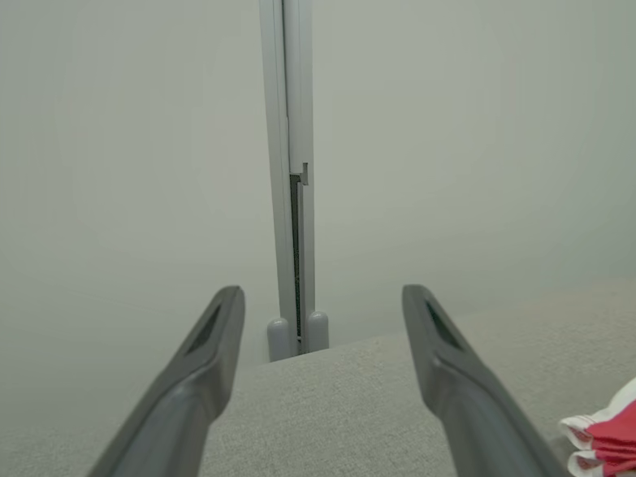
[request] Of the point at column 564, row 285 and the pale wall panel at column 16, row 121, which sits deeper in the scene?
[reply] point at column 564, row 285
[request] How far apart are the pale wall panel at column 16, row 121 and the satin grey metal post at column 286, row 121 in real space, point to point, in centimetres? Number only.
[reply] 33.8
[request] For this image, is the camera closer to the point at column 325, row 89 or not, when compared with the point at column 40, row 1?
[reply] nope
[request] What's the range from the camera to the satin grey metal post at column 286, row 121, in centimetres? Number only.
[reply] 60.8
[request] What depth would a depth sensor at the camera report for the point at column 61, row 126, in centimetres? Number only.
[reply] 50.9
